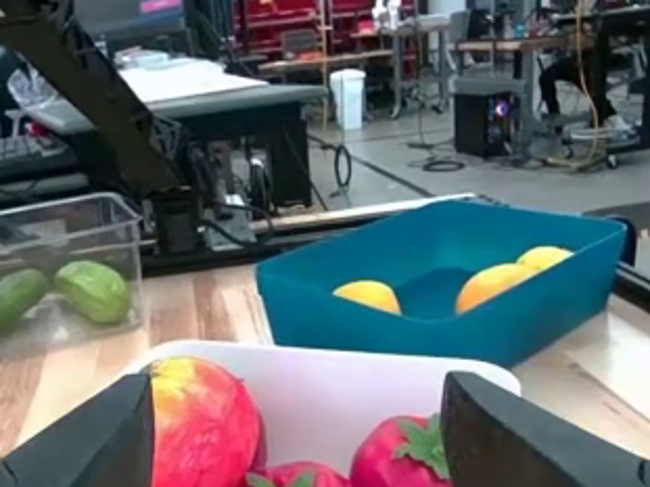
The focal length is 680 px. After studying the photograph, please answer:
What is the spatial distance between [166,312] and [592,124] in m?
4.371

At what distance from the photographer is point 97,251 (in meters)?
0.572

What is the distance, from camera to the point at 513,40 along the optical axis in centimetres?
435.3

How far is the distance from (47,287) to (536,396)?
0.394m

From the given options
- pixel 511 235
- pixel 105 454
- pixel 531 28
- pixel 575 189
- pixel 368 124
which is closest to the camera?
pixel 105 454

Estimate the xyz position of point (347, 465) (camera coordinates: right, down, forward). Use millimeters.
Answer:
(12, 116, 357)

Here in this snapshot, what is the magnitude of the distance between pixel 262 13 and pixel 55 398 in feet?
14.748

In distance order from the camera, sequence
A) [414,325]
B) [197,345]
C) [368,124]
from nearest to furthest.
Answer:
1. [197,345]
2. [414,325]
3. [368,124]

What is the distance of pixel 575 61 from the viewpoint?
170.68 inches

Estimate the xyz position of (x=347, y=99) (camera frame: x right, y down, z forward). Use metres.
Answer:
(0.143, -1.001, 4.914)

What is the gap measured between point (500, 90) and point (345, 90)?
3.417 feet

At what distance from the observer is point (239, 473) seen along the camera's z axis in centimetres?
30.0

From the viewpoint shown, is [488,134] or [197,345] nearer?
[197,345]

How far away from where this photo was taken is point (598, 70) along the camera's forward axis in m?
4.347

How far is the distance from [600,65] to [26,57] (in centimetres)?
431.9

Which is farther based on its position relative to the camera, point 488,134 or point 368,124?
point 368,124

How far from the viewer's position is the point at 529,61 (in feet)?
14.593

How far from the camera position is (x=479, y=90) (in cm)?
444.5

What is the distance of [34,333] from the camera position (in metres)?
0.568

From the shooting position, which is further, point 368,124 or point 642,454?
point 368,124

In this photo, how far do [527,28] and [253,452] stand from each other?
4.542m

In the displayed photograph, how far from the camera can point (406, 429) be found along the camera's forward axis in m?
0.304

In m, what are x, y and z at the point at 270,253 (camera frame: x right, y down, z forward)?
(-0.064, 0.012, 0.785)
